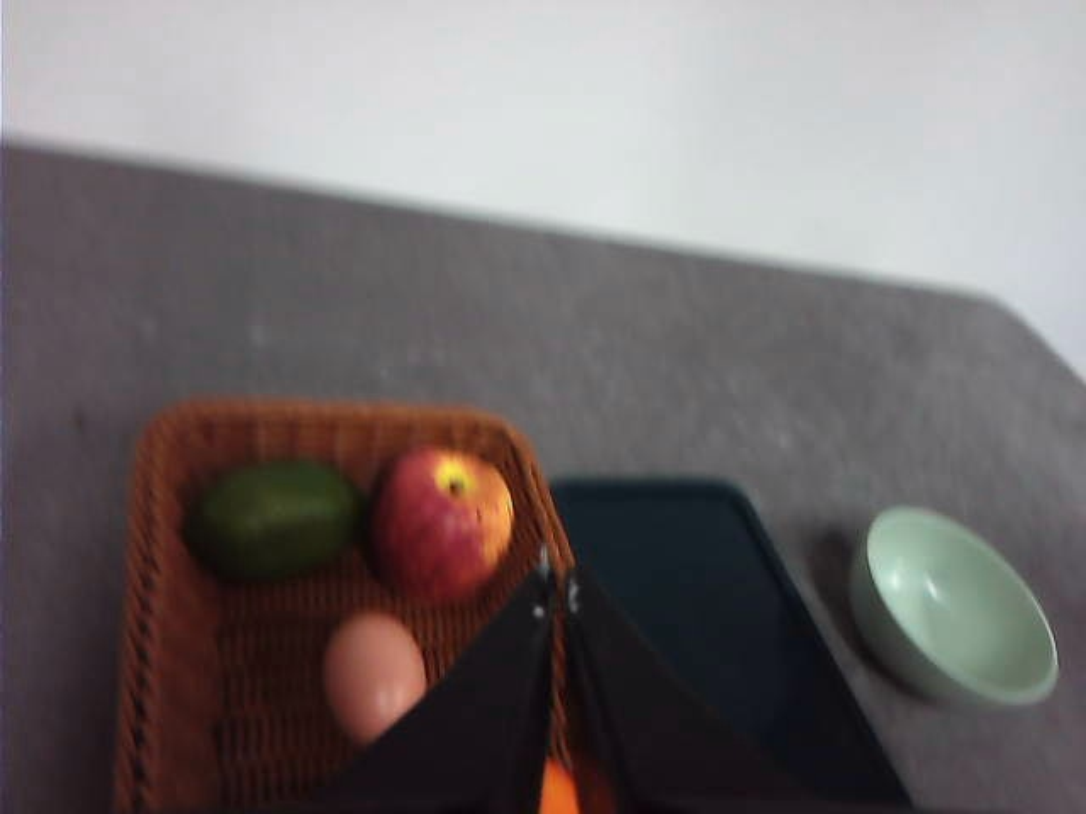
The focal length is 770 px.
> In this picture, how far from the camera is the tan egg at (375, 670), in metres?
around 0.331 metres
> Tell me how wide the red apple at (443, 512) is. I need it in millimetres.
around 66 millimetres
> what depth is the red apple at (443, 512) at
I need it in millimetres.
around 365 millimetres
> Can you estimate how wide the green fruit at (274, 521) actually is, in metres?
around 0.054 metres
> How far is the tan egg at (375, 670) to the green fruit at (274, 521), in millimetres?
around 82 millimetres
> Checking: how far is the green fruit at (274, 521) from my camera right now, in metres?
around 0.351 metres
